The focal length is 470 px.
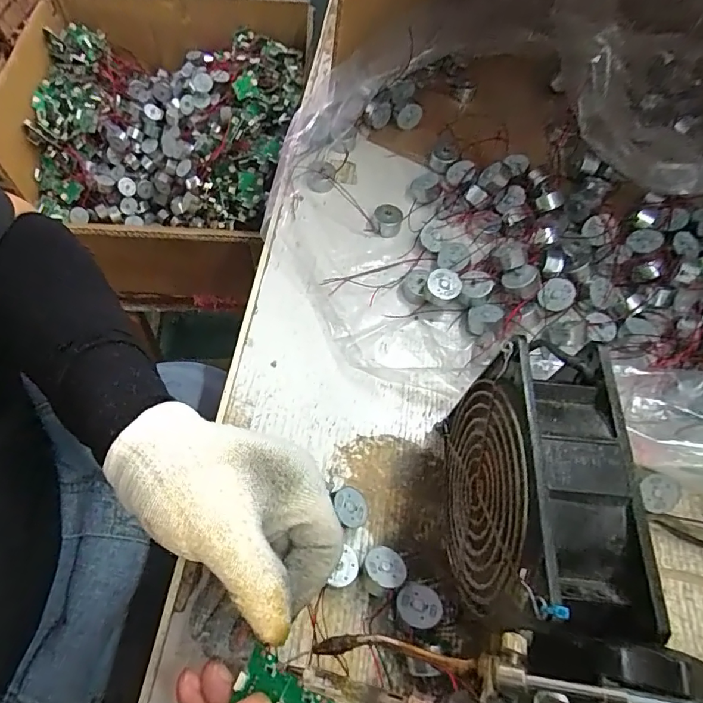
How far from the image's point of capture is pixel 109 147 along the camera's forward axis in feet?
1.928

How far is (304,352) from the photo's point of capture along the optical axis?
33.9cm

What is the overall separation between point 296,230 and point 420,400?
0.170m

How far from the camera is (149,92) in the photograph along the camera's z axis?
613mm

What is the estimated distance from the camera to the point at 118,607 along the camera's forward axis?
0.329 m

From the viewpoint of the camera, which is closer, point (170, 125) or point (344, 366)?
point (344, 366)

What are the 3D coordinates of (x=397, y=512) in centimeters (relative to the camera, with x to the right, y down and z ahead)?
(2.6, 10.1, 29.7)

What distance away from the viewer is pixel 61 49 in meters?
0.585

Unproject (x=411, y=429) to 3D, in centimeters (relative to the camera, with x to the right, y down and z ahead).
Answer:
(3.8, 5.3, 32.5)

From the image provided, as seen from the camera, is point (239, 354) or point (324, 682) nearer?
point (324, 682)

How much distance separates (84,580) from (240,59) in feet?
1.968

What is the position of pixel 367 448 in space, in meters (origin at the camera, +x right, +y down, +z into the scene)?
(0.009, 0.064, 0.313)

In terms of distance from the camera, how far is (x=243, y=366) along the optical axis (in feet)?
1.078

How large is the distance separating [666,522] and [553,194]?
245 mm

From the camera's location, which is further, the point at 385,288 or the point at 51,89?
the point at 51,89

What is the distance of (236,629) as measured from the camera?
205mm

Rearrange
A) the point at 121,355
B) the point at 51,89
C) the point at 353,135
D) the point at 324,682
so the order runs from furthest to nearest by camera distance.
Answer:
the point at 51,89 > the point at 353,135 > the point at 121,355 > the point at 324,682

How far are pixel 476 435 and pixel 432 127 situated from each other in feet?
1.046

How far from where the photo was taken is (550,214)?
1.289ft

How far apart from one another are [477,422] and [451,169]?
0.825 feet

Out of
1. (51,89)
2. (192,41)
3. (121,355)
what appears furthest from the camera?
(192,41)

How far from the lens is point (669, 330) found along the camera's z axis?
1.175 ft

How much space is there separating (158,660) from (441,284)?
0.293m
